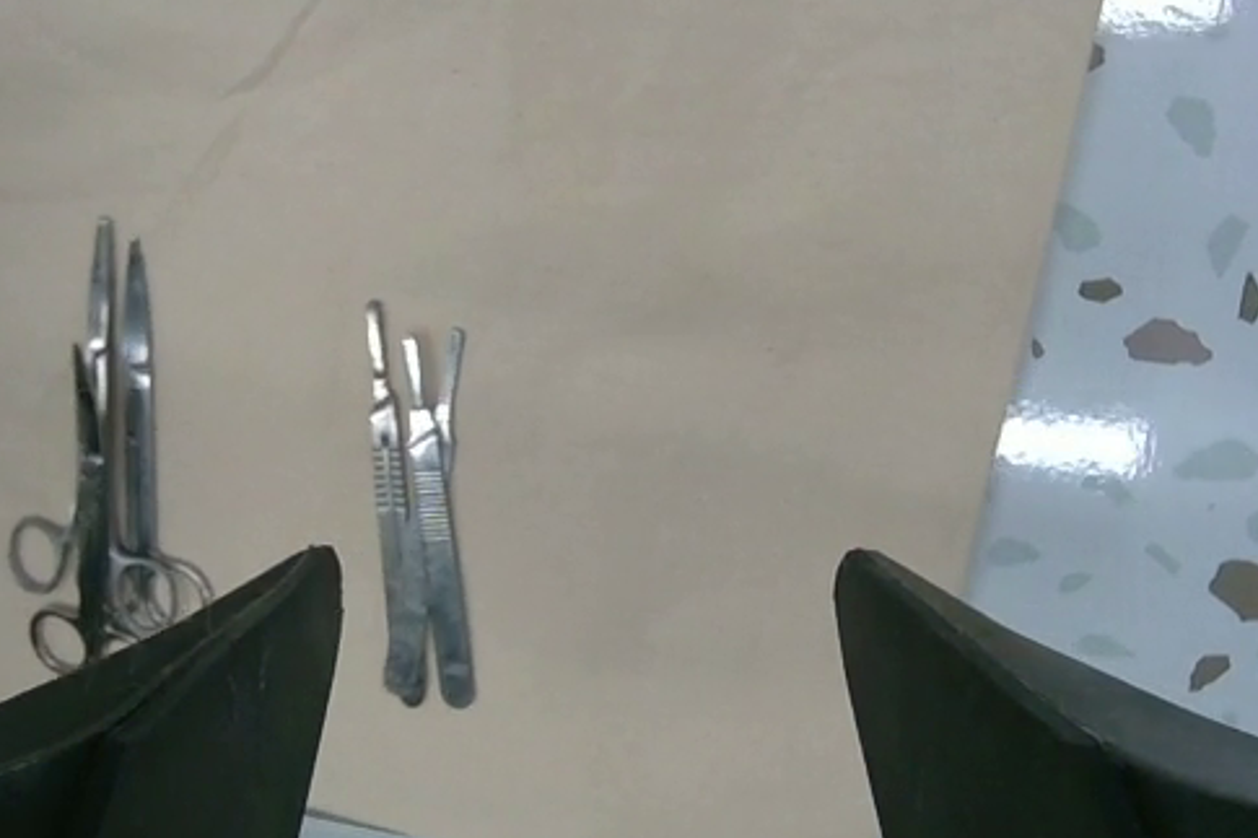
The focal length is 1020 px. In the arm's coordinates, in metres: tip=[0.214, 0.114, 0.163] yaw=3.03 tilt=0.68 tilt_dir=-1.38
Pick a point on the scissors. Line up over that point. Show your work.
Scissors: at (151, 587)
Going straight down, the gripper lands at: (718, 388)
Error right in the image ≈ -0.197 m
Error up in the image ≈ -0.077 m
Image right, in the arm's axes = (cos(yaw), sin(yaw)) = (cos(3.03), sin(3.03)) = (-0.994, 0.111)
Image up, in the arm's axes = (-sin(yaw), cos(yaw)) = (-0.111, -0.994)
Move = error right · image right + error up · image up = -0.197 · (-0.994, 0.111) + (-0.077) · (-0.111, -0.994) = (0.204, 0.055) m
Target = tip + move = (0.214, 0.114) + (0.204, 0.055) = (0.418, 0.169) m
Distance to move = √(0.204² + 0.055²) = 0.211 m
Lined up before moving (within 0.02 m)? 0.211 ≥ 0.02, so no
